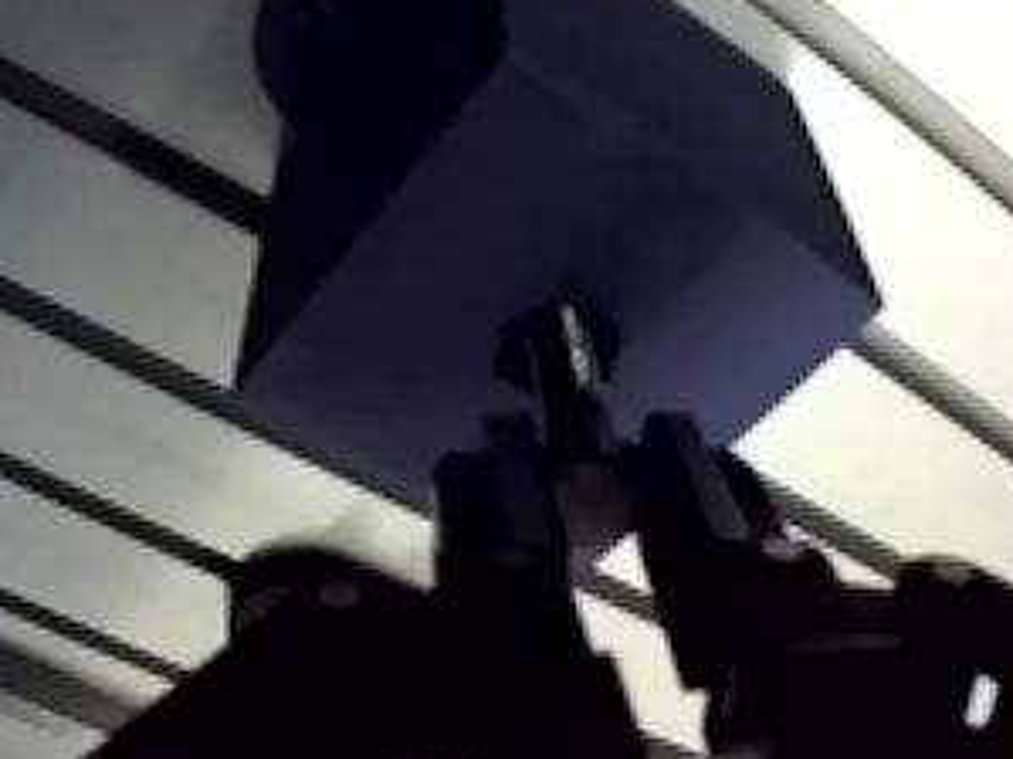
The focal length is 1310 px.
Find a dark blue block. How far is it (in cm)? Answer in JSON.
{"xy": [543, 154], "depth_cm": 17.9}
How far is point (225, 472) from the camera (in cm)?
31.7
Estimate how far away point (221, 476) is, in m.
0.318
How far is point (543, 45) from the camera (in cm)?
17.8
